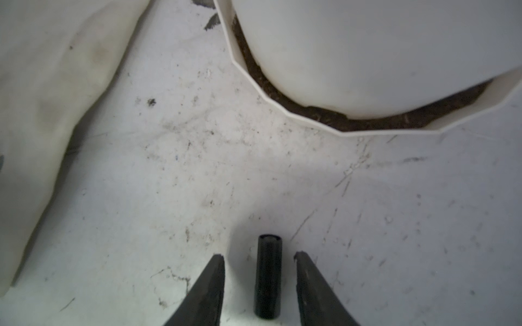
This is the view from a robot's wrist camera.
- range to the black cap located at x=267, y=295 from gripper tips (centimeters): 1.5
